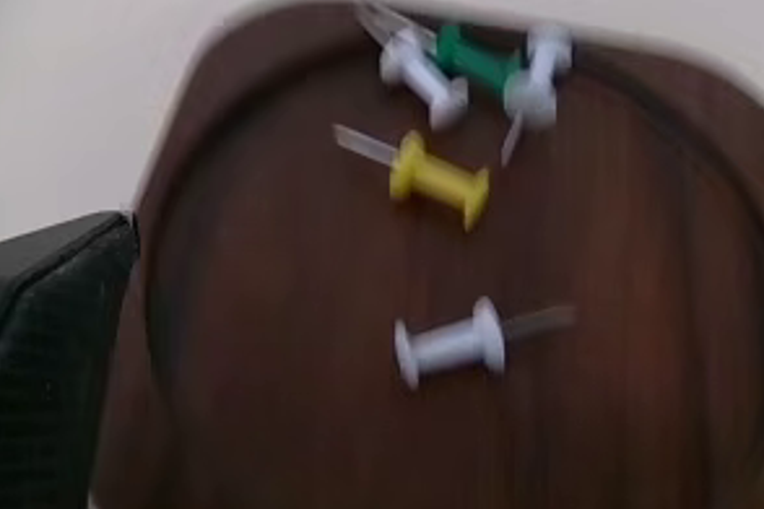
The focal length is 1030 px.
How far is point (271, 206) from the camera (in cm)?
15.6
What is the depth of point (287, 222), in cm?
15.5
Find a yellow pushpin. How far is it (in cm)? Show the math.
Pixel: (417, 170)
Edge pixels: (337, 129), (481, 207)
Span in the image = √((481 − 337)² + (207 − 129)²) = 164 px
Real span ≈ 2.6 cm
Distance = focal length × real span ÷ span in the image = 1030 × 2.6 ÷ 164 = 16.3 cm
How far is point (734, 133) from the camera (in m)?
0.16
